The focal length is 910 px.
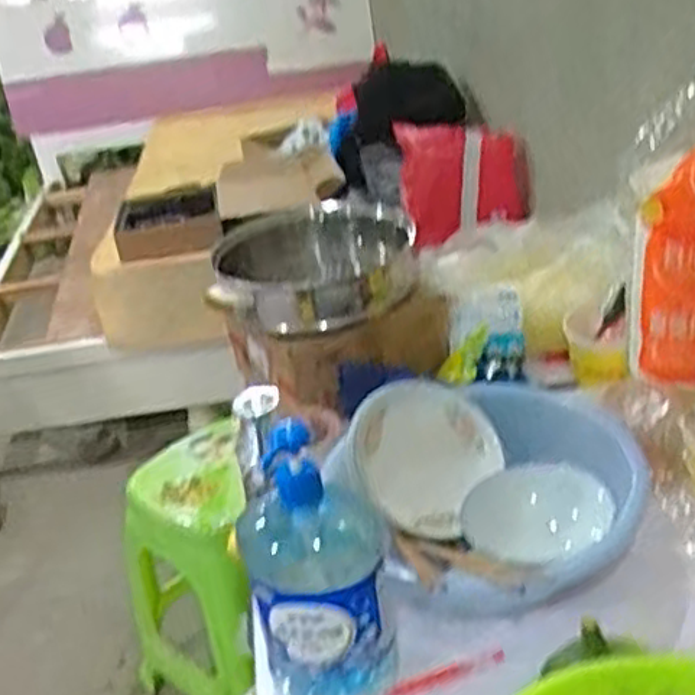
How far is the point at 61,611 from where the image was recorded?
2.158m

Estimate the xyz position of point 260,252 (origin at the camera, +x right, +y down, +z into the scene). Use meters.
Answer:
(-0.130, -0.143, 1.377)

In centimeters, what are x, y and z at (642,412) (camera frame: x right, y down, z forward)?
(30.5, 6.7, 92.8)

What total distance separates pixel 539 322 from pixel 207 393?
1.643 metres

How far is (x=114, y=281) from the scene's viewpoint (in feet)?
8.146

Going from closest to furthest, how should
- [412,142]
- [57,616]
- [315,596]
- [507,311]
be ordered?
1. [315,596]
2. [507,311]
3. [412,142]
4. [57,616]

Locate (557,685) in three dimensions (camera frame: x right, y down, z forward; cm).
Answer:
(15.1, 24.4, 63.9)

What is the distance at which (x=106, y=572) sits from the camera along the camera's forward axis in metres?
2.250

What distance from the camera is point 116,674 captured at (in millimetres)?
1987

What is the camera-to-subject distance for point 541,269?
1.211 meters

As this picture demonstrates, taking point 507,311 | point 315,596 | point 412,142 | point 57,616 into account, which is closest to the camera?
point 315,596

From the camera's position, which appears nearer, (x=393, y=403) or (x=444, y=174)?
(x=393, y=403)

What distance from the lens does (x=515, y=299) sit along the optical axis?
1196 millimetres

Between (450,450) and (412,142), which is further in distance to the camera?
(412,142)

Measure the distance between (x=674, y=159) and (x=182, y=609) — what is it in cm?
150.0

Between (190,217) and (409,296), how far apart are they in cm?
143.1

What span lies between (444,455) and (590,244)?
379 mm

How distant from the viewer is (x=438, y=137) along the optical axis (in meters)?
1.908

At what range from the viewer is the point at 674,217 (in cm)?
87.8

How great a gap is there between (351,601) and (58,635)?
1566mm

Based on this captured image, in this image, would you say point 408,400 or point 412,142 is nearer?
point 408,400

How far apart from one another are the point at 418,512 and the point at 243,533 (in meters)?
0.268

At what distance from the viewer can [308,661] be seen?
769 mm
